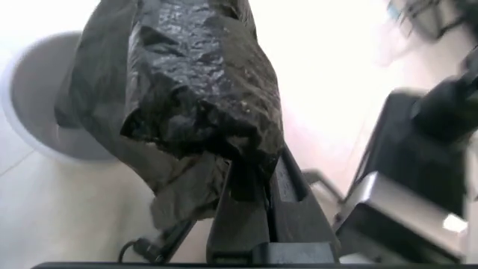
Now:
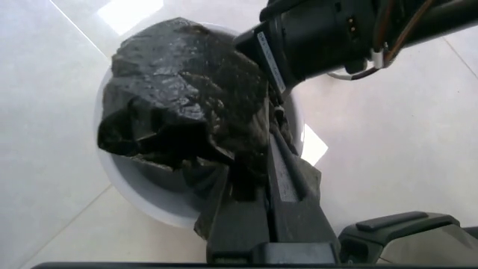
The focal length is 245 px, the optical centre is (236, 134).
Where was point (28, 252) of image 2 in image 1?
out of view
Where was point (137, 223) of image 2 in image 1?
[49, 193]
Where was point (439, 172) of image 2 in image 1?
[305, 151]
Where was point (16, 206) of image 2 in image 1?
out of view
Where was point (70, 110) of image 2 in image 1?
out of view
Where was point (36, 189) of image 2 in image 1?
out of view
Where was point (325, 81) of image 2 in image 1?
hidden
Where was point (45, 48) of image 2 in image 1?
out of view
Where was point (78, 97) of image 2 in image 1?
out of view
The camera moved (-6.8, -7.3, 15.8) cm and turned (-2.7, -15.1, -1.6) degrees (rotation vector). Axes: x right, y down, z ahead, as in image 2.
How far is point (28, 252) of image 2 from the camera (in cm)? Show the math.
Same point in image 1: out of view, so can't triangulate
Depth by eye ≈ 40.2 cm
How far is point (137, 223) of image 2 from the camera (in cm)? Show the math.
Same point in image 1: (49, 193)
Lens distortion: small
With the camera's turn undone = (49, 193) rotated by (2.7, 15.1, 1.6) degrees = (136, 170)
Parallax in y = 170 - 223 = -53 px
Pixels from centre = 170 - 134 = 36 px
Depth = (focal length · move down - pixels from centre · move ahead) / parallax = (245 · (-7.3) - 36 · 15.8) / (-53) = (-1788.5 - 568.8) / (-53) = -2357.3 / (-53) = 44.5 cm
